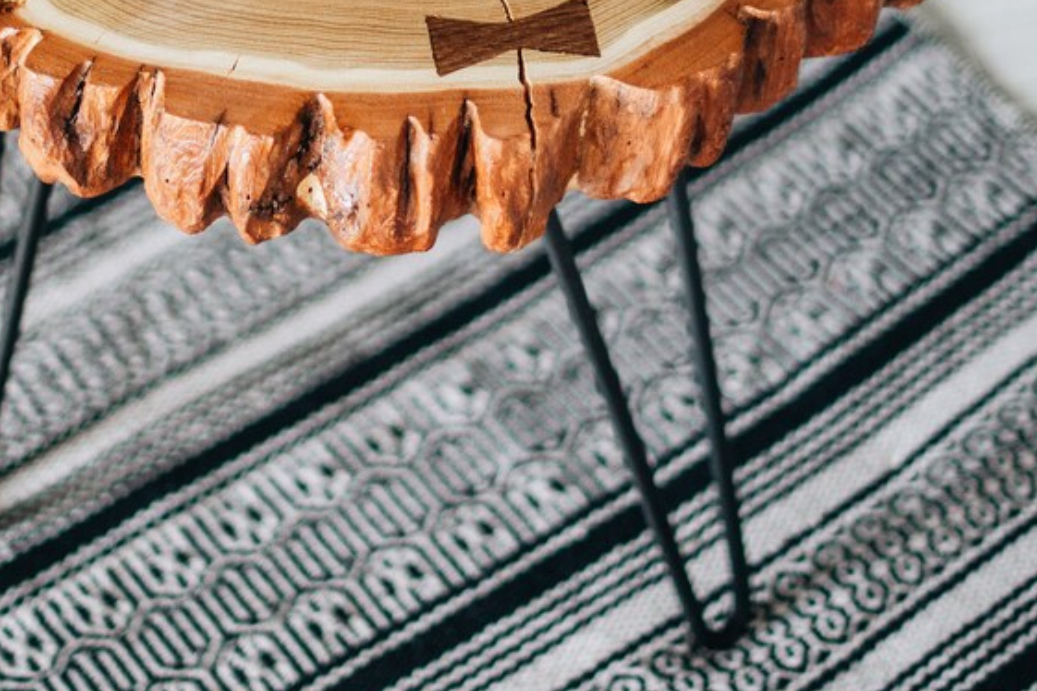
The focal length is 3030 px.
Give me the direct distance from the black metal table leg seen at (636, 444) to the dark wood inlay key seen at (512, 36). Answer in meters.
0.250 m.
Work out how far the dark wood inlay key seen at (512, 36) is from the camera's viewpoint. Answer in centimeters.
113.5 cm.
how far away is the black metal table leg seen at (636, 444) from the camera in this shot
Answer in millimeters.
1302 mm.
